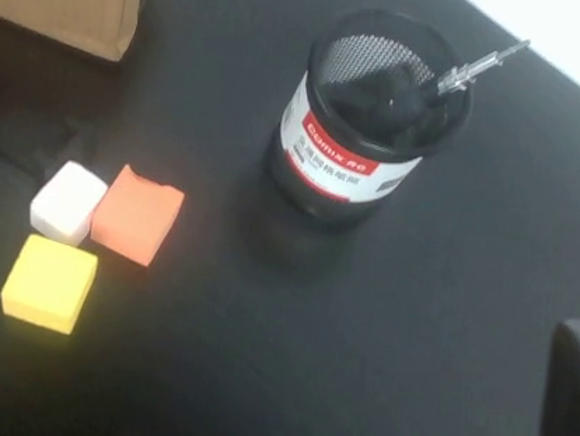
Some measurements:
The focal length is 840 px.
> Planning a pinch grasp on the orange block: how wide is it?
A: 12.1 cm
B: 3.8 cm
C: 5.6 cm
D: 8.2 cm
B
